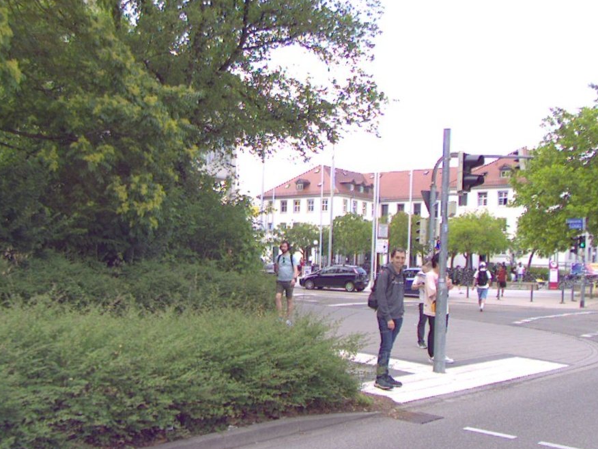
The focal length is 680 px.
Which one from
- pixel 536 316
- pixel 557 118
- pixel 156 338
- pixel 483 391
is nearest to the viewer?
pixel 156 338

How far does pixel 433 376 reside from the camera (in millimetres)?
9758

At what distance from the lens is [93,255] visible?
45.6ft

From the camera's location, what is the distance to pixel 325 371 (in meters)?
6.95

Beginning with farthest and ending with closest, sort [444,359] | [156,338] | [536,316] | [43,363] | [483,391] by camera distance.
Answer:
[536,316]
[444,359]
[483,391]
[156,338]
[43,363]

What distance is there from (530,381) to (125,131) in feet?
31.8

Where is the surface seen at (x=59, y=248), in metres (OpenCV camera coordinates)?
(-4.79, 0.44, 12.95)

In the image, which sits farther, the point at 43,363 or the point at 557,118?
the point at 557,118

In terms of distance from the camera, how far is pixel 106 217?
50.4ft

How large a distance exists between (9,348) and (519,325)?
17.2 m

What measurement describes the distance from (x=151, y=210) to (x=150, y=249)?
2.73 feet

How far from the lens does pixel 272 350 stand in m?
6.52

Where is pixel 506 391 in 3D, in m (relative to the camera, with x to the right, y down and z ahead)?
(2.52, 2.02, 8.98)

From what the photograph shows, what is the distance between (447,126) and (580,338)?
8.46m

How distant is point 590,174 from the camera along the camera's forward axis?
3836 centimetres

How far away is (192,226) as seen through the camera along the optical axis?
57.1ft

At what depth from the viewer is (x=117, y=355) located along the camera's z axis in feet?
16.4

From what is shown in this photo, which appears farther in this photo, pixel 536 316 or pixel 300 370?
pixel 536 316

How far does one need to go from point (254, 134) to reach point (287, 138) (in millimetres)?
1175

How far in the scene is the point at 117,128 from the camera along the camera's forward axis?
14933 mm

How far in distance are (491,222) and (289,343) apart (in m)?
57.1

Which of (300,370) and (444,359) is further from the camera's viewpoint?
(444,359)

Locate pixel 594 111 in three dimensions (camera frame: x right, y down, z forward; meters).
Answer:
(15.09, -5.56, 39.53)
